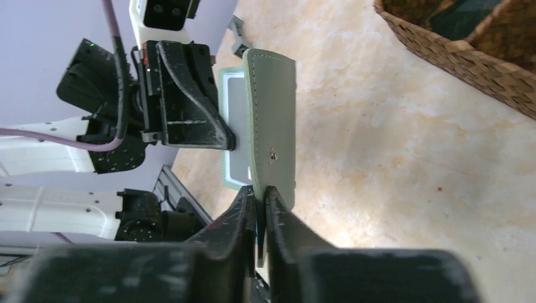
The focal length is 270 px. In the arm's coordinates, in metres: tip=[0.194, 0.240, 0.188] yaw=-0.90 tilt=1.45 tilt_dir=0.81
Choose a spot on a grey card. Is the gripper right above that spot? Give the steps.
Grey card: at (236, 132)
Where the gripper would land: (404, 237)
Offset right in the picture ≈ -0.054 m
Offset up in the picture ≈ 0.072 m
Picture right, in the arm's axes = (cos(yaw), sin(yaw)) = (cos(-0.90), sin(-0.90)) = (0.622, -0.783)
Picture up, in the arm's axes = (-sin(yaw), cos(yaw)) = (0.783, 0.622)
Move = offset right × picture right + offset up × picture up = -0.054 × (0.622, -0.783) + 0.072 × (0.783, 0.622) = (0.023, 0.087) m
Goal = tip + move = (0.194, 0.240) + (0.023, 0.087) = (0.217, 0.327) m
Distance to move = √(0.023² + 0.087²) = 0.090 m
Lined up (within 0.02 m)? 0.090 ≥ 0.02, so no
